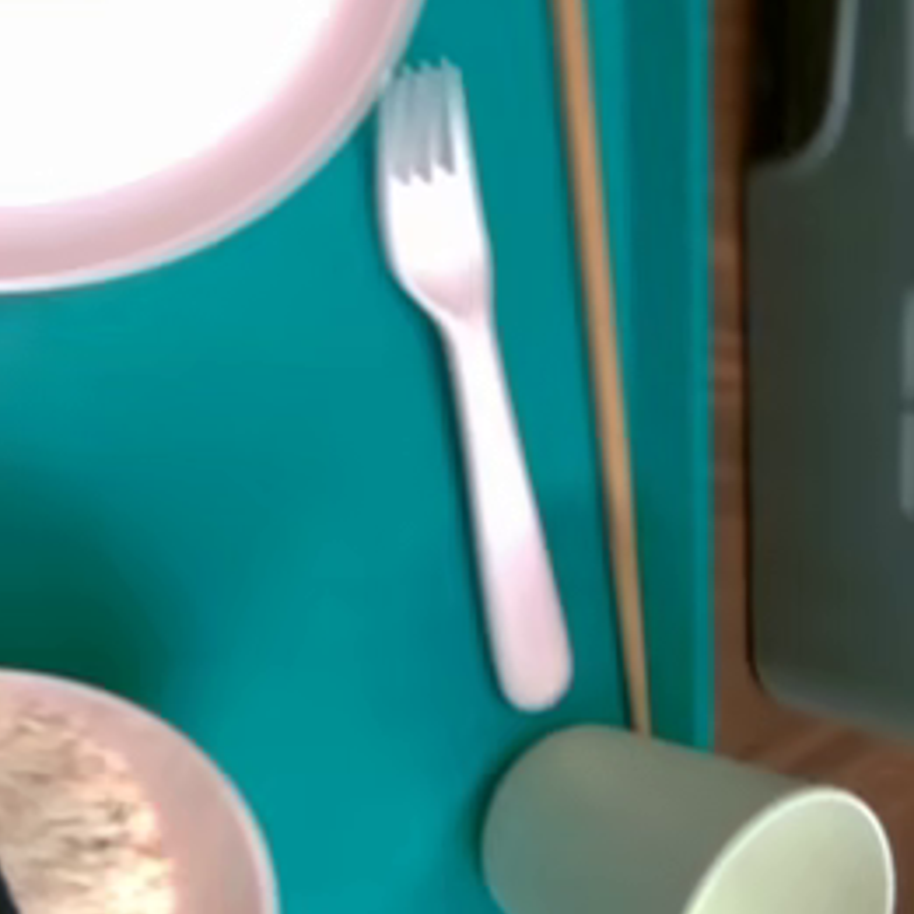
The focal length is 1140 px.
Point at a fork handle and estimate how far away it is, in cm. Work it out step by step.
Location: (527, 618)
Edge pixels: (465, 320), (542, 704)
Span in pixels = √((542 − 465)² + (704 − 320)²) = 392 px
Actual span ≈ 10.3 cm
Depth = focal length × actual span ÷ span in pixels = 1140 × 10.3 ÷ 392 = 30.0 cm
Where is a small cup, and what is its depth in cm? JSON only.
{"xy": [688, 873], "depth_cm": 23.8}
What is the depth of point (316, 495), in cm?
26.1
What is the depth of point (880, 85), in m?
0.289
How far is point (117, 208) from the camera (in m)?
0.215
